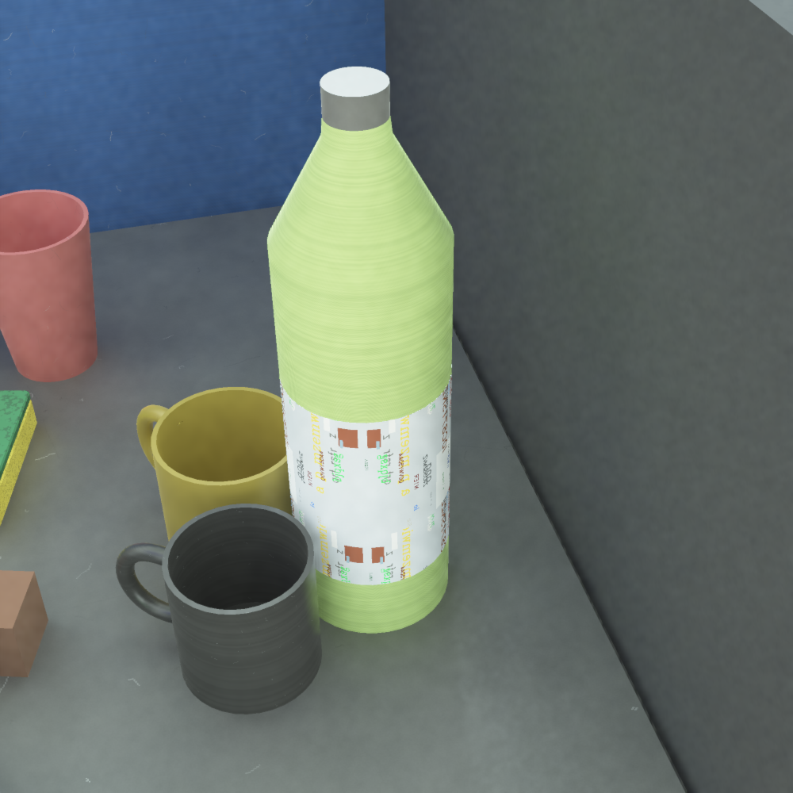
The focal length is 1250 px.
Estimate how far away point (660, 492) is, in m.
0.600
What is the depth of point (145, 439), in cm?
76.4
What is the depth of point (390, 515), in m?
0.643
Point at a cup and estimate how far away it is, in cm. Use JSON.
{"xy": [47, 285], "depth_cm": 82.1}
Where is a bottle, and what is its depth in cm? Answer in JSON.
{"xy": [366, 362], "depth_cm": 57.8}
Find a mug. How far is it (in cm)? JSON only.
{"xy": [236, 576], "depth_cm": 69.8}
